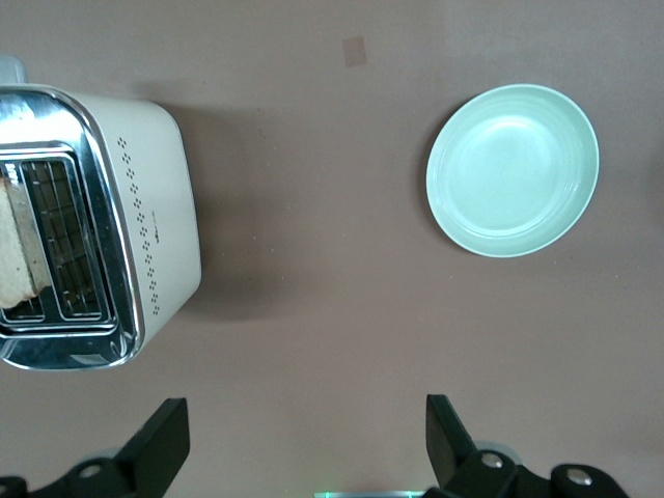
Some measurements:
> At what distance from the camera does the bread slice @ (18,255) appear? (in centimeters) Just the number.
32.9
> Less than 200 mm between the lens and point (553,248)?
No
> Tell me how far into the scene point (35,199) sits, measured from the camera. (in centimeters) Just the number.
33.0
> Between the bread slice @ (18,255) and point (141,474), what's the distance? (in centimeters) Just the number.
30.4
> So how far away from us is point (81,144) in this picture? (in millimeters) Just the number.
309
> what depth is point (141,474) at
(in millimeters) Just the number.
114
